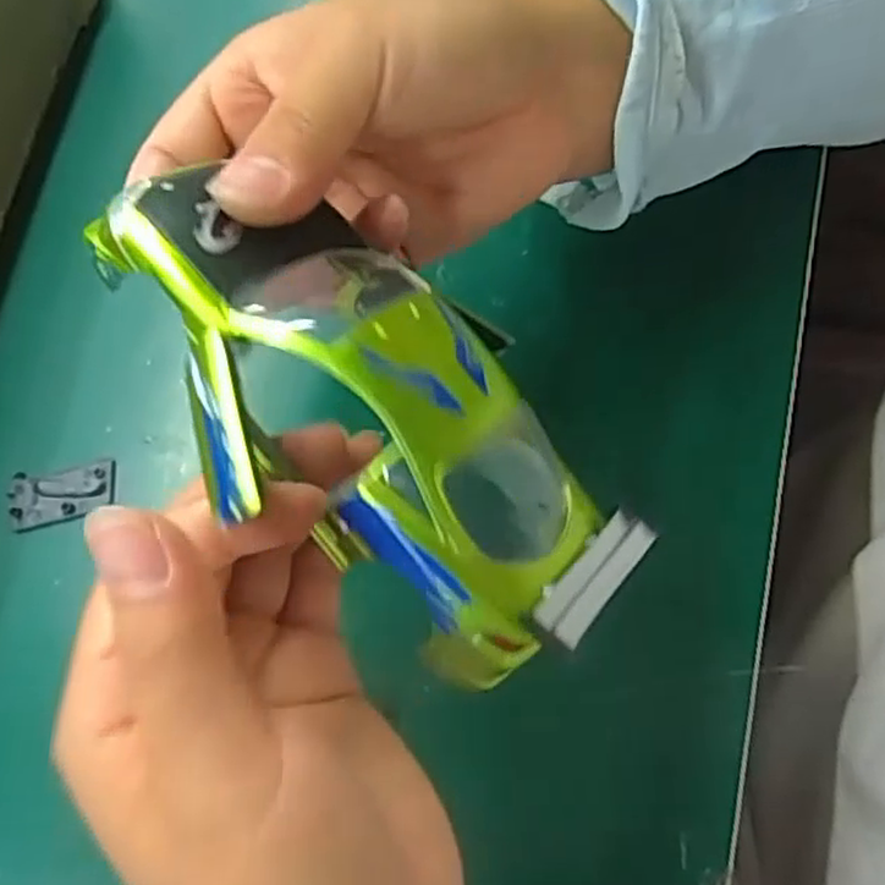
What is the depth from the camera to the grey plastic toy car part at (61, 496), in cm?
27.7
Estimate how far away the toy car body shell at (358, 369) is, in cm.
17.9
